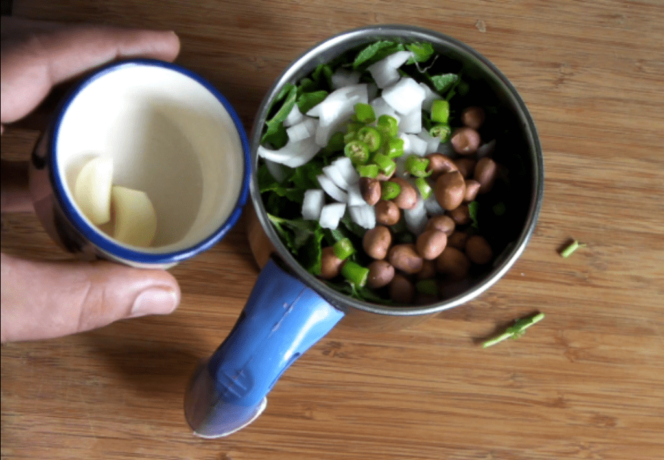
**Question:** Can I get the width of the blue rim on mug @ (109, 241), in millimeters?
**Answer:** Close to 71 millimeters.

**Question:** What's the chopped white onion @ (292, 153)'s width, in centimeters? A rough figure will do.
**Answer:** roughly 1 centimeter

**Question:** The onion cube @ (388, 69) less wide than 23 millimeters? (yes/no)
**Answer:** yes

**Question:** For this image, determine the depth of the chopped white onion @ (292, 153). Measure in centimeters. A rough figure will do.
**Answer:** Approximately 42 centimeters.

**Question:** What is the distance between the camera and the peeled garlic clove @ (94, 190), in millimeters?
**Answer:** Close to 385 millimeters.

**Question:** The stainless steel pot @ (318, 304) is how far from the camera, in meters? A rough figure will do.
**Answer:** The camera is 0.38 meters from the stainless steel pot @ (318, 304).

